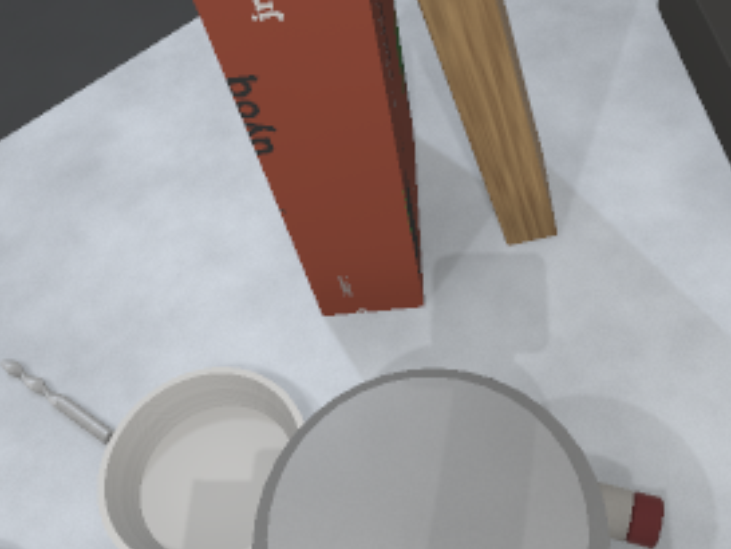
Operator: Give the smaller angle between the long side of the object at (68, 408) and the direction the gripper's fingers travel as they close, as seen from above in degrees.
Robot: 34°
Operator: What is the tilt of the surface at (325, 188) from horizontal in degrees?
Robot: 90°
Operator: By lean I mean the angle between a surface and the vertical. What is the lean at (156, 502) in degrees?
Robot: 89°
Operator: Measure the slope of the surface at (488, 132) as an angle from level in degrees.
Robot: 90°
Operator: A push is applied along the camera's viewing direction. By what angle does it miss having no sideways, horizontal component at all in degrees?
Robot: 36°
